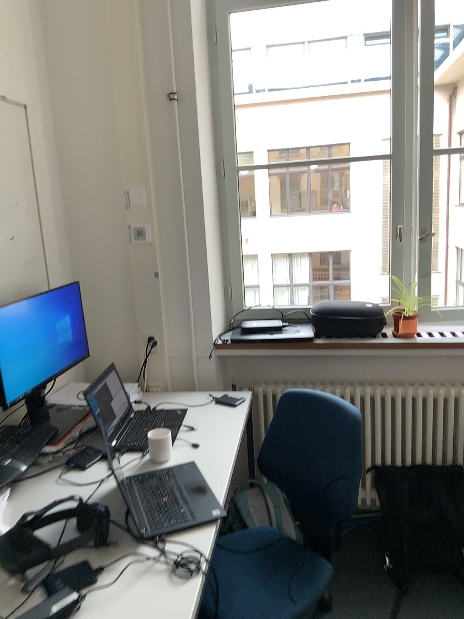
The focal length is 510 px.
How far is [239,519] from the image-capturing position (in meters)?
2.14

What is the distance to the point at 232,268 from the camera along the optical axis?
2.62 meters

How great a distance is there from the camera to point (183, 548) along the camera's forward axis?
126 cm

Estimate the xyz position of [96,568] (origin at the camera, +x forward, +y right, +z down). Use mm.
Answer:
(1217, -318, 628)

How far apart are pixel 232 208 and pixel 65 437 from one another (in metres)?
1.33

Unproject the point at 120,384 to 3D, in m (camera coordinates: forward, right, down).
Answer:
(2.32, -0.50, 0.37)

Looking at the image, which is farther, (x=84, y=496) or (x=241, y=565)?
(x=241, y=565)

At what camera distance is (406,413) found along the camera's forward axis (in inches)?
94.3

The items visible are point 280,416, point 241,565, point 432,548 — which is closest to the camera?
point 241,565

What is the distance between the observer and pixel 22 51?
2086 millimetres

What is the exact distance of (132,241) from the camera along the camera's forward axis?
2.35 meters

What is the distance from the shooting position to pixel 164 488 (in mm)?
1504

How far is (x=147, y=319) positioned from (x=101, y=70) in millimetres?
1122

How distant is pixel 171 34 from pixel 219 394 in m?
1.58

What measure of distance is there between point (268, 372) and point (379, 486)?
2.44 feet

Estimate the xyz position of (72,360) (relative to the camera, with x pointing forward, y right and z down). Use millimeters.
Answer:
(2057, -634, 230)

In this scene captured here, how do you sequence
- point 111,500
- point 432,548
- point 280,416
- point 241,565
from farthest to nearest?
point 432,548 → point 280,416 → point 241,565 → point 111,500

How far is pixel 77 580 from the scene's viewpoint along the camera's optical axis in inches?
46.5

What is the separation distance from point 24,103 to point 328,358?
172 cm

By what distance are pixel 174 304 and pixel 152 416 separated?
1.90 feet

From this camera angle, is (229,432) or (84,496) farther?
(229,432)

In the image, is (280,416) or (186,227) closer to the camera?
(280,416)

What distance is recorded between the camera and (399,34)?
2314mm
